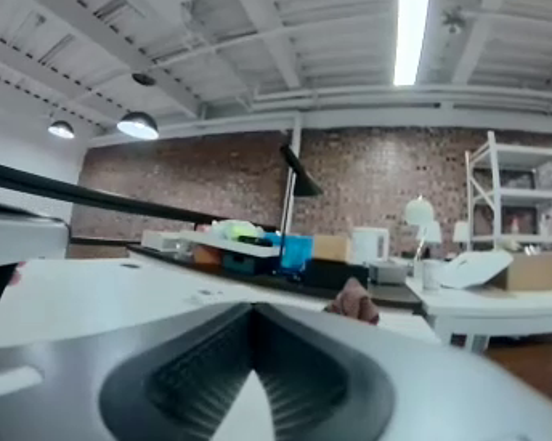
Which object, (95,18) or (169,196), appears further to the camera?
(169,196)

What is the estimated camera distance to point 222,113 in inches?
143.18

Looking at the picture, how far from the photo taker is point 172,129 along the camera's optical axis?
3.760 metres

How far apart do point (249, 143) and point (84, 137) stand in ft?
14.789

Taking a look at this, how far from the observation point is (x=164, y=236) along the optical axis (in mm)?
1045

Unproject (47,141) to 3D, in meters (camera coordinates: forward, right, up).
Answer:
(3.844, -5.083, 1.600)

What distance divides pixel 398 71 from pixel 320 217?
70.78 inches

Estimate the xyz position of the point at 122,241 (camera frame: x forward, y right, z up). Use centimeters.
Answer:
(107.3, -75.7, -12.2)

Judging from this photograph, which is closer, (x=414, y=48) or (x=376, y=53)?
(x=414, y=48)

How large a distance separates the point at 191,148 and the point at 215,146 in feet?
1.615

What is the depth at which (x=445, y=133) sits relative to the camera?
98.78 inches

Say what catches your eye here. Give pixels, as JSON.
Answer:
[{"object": "cloth", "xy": [352, 300]}]

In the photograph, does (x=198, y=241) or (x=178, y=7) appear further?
(x=178, y=7)

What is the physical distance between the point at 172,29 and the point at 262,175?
7.143 ft

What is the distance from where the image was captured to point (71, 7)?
1.413m

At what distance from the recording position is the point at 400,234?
8.618 feet

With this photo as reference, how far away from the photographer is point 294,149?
3.004 metres

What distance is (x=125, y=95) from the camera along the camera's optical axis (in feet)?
11.438
